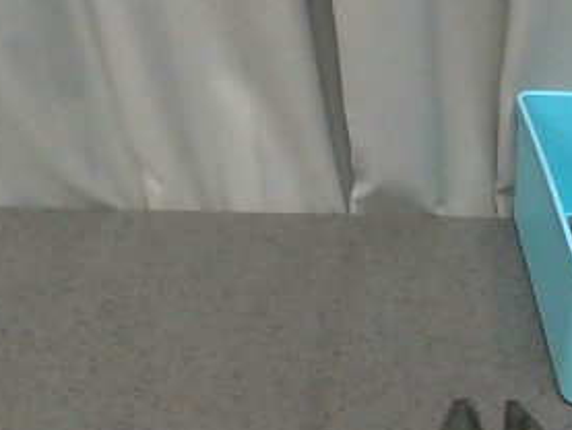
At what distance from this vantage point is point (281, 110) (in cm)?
62.7

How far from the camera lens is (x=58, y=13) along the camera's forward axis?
61.3cm

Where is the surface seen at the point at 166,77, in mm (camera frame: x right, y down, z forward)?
(-86, -100, 633)

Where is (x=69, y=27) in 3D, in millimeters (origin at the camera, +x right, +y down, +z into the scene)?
(-151, -131, 620)

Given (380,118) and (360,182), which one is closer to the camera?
(380,118)

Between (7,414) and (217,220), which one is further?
(217,220)

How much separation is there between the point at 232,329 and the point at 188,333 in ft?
0.09

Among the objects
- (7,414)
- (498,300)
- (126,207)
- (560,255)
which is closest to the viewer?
(560,255)

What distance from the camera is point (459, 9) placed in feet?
1.93

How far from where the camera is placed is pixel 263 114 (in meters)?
0.64

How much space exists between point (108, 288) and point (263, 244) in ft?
0.38

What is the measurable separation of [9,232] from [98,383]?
0.665ft

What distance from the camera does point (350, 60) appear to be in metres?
0.57

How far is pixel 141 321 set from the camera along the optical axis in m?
0.55

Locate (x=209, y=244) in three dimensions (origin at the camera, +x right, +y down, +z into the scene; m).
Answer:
(-0.056, 0.023, 0.634)

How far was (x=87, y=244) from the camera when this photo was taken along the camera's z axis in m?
0.64

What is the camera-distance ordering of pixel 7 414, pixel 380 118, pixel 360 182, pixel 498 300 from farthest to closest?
pixel 360 182, pixel 380 118, pixel 498 300, pixel 7 414

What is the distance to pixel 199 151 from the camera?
0.66 metres

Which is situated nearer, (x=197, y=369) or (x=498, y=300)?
(x=197, y=369)

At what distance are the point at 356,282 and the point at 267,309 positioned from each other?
6.9cm

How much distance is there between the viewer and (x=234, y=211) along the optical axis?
67.7 centimetres

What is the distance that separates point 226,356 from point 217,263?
0.11 meters

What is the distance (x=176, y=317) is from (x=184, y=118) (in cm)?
16.8
